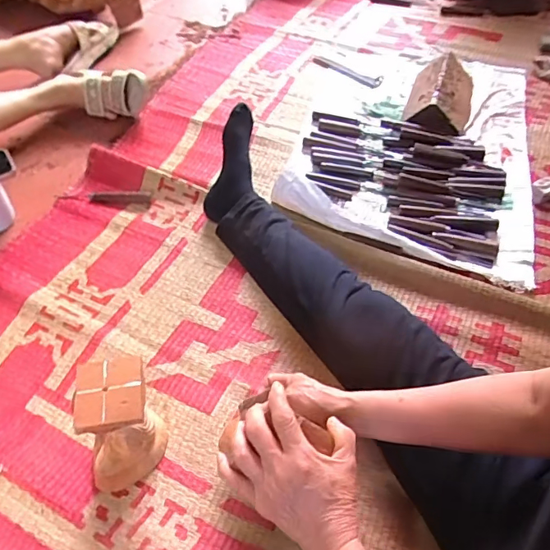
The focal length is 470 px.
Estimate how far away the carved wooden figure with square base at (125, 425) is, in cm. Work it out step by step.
Edges: (91, 361), (136, 484)
Actual size ≈ 15.9 cm
Size in pixels = √((136 - 91)² + (484 - 361)²) = 131 px
Depth = focal length · actual size / size in pixels = 470 · 15.9 / 131 = 57.0 cm
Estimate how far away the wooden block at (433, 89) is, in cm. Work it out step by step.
Edges: (453, 53), (425, 129)
Actual size ≈ 17.4 cm
Size in pixels = √((453 - 425)² + (129 - 53)²) = 81 px
Depth = focal length · actual size / size in pixels = 470 · 17.4 / 81 = 101.0 cm
